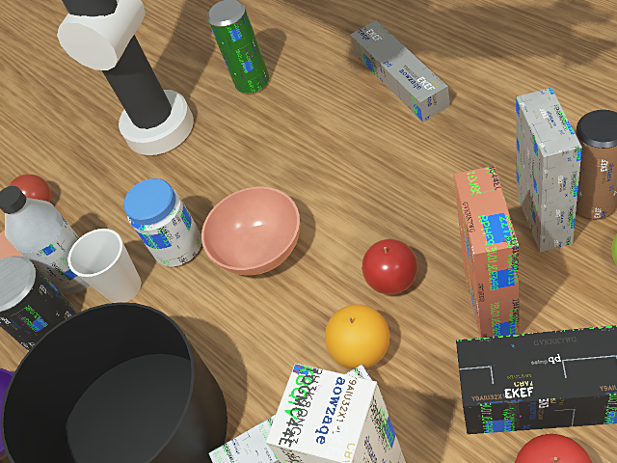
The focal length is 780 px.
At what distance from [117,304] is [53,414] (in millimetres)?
151

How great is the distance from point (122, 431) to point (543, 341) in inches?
18.18

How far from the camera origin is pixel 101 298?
980 millimetres

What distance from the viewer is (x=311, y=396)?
0.62 m

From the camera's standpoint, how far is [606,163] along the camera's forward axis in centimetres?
80.1

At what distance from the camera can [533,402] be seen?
27.94 inches

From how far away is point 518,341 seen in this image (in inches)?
29.25

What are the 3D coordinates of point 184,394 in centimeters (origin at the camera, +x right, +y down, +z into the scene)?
(-13.8, 18.2, 87.1)

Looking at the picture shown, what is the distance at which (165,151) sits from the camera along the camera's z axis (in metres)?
1.10

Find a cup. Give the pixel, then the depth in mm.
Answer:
[98, 258], 963 mm

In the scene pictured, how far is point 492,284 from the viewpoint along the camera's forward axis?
73.1cm

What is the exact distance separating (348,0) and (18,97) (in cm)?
54.4

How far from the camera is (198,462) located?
30.83 inches

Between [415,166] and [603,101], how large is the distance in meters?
0.26

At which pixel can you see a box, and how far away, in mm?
[400, 70], 1039 mm

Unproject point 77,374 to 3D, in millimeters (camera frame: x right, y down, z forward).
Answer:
(-259, 161, 881)

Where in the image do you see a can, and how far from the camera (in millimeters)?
(238, 45), 1058 millimeters
